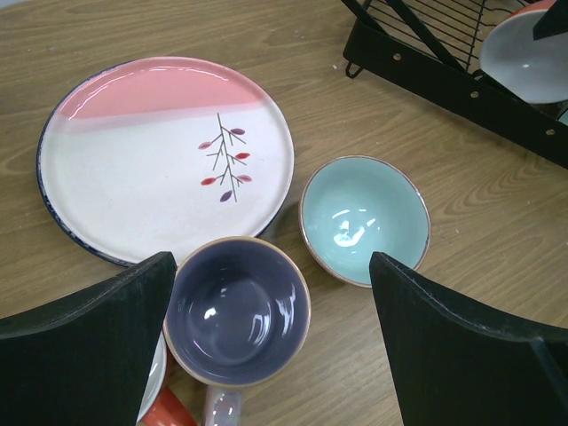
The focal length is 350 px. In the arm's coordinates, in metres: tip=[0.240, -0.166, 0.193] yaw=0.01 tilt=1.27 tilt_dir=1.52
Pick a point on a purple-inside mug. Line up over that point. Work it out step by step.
Purple-inside mug: at (253, 279)
Where the gripper would land: (241, 312)
Error right in the image ≈ 0.003 m
Error up in the image ≈ 0.017 m
Image right, in the arm's axes = (cos(yaw), sin(yaw)) = (cos(0.01), sin(0.01)) = (1.000, 0.010)
Image up, in the arm's axes = (-sin(yaw), cos(yaw)) = (-0.010, 1.000)
Move = error right × image right + error up × image up = 0.003 × (1.000, 0.010) + 0.017 × (-0.010, 1.000) = (0.003, 0.017) m
New position = tip + move = (0.240, -0.166) + (0.003, 0.017) = (0.243, -0.149) m
Distance to move = √(0.003² + 0.017²) = 0.017 m
Lined up before moving (within 0.02 m)? 0.017 < 0.02, so yes
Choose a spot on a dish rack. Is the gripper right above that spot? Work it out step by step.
Dish rack: at (445, 68)
Where the gripper would land: (241, 312)
Error right in the image ≈ 0.199 m
Error up in the image ≈ 0.246 m
Image right, in the arm's axes = (cos(yaw), sin(yaw)) = (cos(0.01), sin(0.01)) = (1.000, 0.010)
Image up, in the arm's axes = (-sin(yaw), cos(yaw)) = (-0.010, 1.000)
Move = error right × image right + error up × image up = 0.199 × (1.000, 0.010) + 0.246 × (-0.010, 1.000) = (0.197, 0.248) m
New position = tip + move = (0.240, -0.166) + (0.197, 0.248) = (0.437, 0.082) m
Distance to move = √(0.197² + 0.248²) = 0.317 m
Lined up (within 0.02 m)? 0.317 ≥ 0.02, so no
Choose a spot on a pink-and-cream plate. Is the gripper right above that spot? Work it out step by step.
Pink-and-cream plate: at (166, 153)
Where the gripper would land: (241, 312)
Error right in the image ≈ -0.075 m
Error up in the image ≈ 0.128 m
Image right, in the arm's axes = (cos(yaw), sin(yaw)) = (cos(0.01), sin(0.01)) = (1.000, 0.010)
Image up, in the arm's axes = (-sin(yaw), cos(yaw)) = (-0.010, 1.000)
Move = error right × image right + error up × image up = -0.075 × (1.000, 0.010) + 0.128 × (-0.010, 1.000) = (-0.076, 0.127) m
New position = tip + move = (0.240, -0.166) + (-0.076, 0.127) = (0.164, -0.039) m
Distance to move = √((-0.076)² + 0.127²) = 0.148 m
Lined up (within 0.02 m)? 0.148 ≥ 0.02, so no
